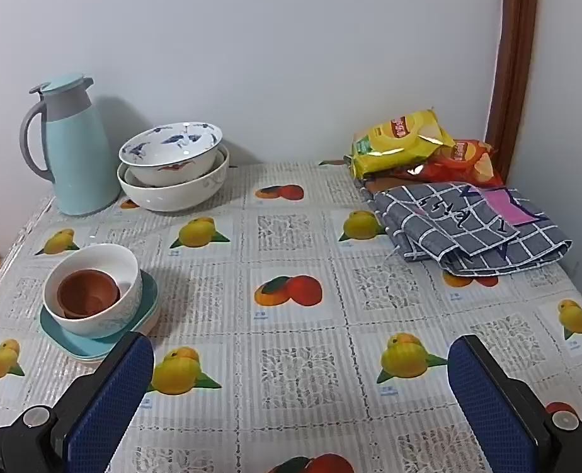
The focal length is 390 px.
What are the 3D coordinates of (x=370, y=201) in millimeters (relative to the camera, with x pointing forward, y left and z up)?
(626, -130, 57)

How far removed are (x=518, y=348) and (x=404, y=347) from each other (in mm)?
140

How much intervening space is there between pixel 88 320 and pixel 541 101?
830 millimetres

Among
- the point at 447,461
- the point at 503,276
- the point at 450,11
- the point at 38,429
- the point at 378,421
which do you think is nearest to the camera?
the point at 38,429

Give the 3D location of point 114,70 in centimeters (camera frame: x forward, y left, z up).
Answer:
(61.5, 32.7, 30.4)

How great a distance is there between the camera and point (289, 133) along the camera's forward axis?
73.8cm

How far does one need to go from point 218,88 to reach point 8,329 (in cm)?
53.3

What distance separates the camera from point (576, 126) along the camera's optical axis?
0.53 metres

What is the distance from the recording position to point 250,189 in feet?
2.20

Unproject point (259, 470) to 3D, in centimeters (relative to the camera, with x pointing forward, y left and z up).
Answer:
(29.6, 2.8, -20.5)

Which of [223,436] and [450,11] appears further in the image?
[450,11]

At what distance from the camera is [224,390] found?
0.36m

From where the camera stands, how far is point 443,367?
37.4cm

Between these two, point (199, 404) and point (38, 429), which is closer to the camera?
point (38, 429)

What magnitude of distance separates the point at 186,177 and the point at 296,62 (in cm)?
29.3

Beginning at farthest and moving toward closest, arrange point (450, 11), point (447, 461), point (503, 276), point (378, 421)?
point (450, 11) → point (503, 276) → point (378, 421) → point (447, 461)

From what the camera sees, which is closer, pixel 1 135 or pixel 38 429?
pixel 38 429

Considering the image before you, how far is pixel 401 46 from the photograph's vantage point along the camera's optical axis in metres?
0.66

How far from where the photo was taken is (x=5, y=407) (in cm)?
31.7

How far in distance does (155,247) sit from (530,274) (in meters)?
0.54

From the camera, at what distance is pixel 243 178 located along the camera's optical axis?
2.312ft

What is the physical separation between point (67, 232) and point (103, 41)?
346mm

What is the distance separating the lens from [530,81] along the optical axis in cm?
64.3
